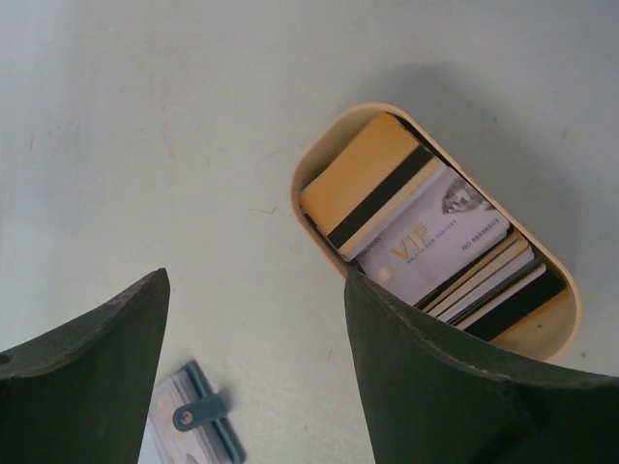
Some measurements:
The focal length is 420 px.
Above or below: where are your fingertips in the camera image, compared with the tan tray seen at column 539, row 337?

Above.

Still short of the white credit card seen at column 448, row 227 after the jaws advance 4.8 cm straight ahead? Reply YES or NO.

YES

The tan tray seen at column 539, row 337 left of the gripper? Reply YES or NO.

NO

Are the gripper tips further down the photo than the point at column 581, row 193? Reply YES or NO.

YES.

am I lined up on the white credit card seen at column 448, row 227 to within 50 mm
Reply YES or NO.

NO

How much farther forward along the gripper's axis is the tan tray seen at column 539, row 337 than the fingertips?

0.8 in forward.

